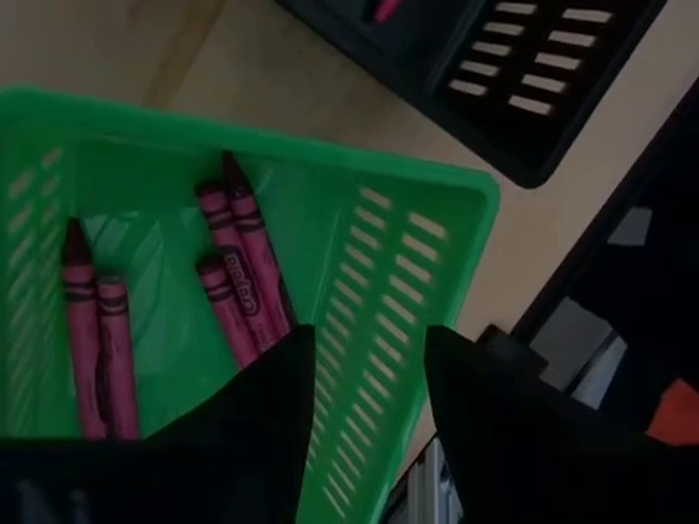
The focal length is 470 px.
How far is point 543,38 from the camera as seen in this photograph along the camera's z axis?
0.14m

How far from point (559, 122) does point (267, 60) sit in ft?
0.28

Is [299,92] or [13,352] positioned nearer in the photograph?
[13,352]

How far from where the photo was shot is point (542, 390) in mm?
73

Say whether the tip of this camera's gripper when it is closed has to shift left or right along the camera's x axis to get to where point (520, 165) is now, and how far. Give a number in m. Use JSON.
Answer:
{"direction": "right", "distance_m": 0.039}

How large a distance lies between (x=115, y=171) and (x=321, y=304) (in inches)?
3.35

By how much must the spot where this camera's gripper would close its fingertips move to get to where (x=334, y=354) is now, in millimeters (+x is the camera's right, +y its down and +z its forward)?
(-12, 15, 67)

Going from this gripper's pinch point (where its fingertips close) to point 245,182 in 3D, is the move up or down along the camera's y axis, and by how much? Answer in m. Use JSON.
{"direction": "up", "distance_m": 0.044}

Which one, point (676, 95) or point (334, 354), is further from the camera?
point (676, 95)

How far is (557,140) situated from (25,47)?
13.8 centimetres

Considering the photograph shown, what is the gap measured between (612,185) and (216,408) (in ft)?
0.76

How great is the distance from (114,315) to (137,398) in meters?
0.04

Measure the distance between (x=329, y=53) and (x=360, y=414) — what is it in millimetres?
120

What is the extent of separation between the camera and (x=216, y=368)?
0.17 metres

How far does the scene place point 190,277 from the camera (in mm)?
154

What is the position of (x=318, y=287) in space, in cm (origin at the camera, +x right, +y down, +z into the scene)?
(-1.2, 1.0, 17.8)

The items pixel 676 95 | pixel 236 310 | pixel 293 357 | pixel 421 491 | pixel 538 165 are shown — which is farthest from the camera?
pixel 421 491

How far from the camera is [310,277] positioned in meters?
0.17

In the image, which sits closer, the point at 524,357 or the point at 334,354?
the point at 334,354

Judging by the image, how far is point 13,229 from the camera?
0.280 ft

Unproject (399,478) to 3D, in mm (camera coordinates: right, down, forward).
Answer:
(28, 121, 264)

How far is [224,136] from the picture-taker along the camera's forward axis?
0.09 meters

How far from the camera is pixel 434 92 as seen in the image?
0.523ft

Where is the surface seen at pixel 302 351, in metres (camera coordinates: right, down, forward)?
(-0.009, 0.017, 0.088)

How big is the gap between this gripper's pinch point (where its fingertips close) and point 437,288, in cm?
3.5

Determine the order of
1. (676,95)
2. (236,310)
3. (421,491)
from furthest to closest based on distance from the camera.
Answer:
(421,491) → (676,95) → (236,310)

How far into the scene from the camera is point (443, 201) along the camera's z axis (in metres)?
0.13
